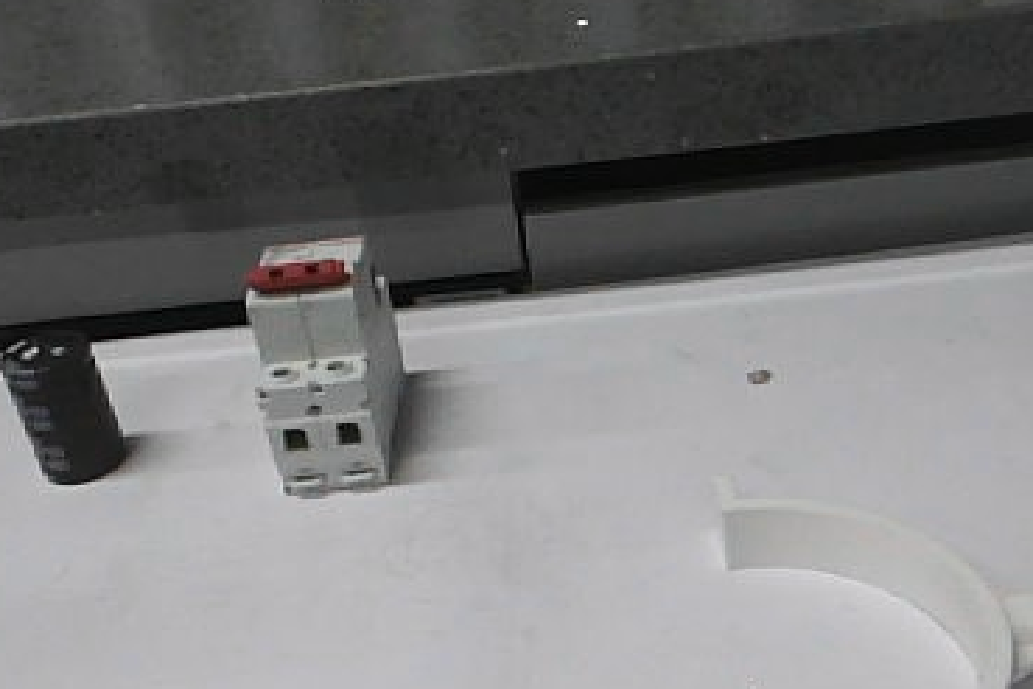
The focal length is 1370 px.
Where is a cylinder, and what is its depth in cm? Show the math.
Pixel: (48, 371)
Edge pixels: (35, 333), (92, 476)
Span in pixels = √((92 − 35)² + (476 − 333)²) = 154 px
Actual span ≈ 5.3 cm
Depth = focal length × actual span / span in pixels = 1370 × 5.3 / 154 = 47.1 cm
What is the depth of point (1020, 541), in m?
0.401
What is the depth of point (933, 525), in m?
0.412
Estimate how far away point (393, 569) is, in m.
0.424
